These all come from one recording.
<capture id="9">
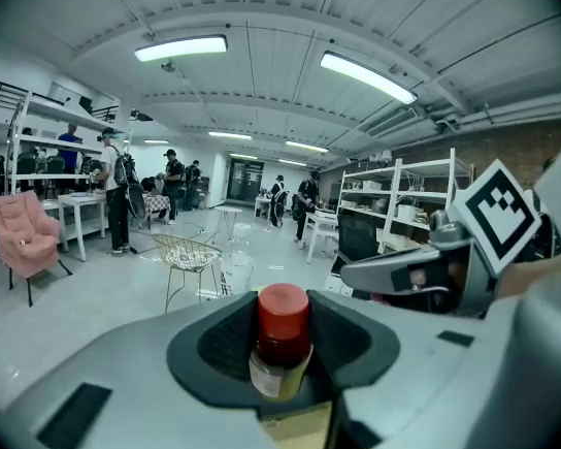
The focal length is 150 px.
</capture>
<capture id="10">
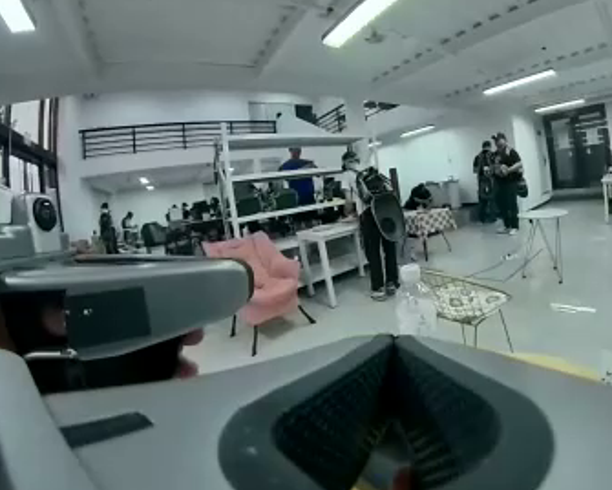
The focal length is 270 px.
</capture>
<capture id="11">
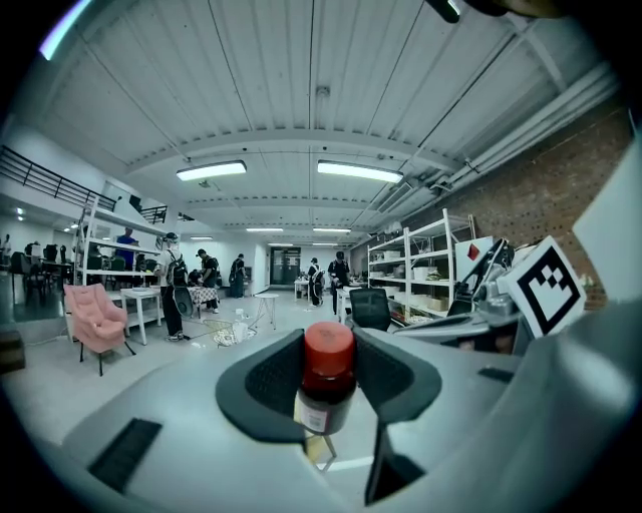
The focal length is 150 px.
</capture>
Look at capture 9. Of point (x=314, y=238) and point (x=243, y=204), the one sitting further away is point (x=243, y=204).
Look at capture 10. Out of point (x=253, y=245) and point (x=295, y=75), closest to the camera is point (x=253, y=245).
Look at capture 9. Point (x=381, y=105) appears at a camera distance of 2.02m.
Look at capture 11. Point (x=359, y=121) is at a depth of 1.47m.
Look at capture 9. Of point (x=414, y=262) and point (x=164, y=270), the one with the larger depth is point (x=164, y=270).
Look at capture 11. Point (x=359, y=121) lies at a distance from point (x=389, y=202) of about 2.00m.
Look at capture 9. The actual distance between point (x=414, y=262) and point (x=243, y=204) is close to 5.48m.
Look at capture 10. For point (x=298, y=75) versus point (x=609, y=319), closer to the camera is point (x=609, y=319).
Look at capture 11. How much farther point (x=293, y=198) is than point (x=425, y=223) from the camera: 0.60m.
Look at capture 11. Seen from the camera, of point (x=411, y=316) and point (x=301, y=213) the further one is point (x=301, y=213).
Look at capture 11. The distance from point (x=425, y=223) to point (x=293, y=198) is 3.11m.
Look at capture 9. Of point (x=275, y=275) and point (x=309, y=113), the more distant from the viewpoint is point (x=309, y=113).
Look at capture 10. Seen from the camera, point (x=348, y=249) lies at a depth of 3.90m.
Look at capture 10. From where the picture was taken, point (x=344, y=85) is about 3.93m away.
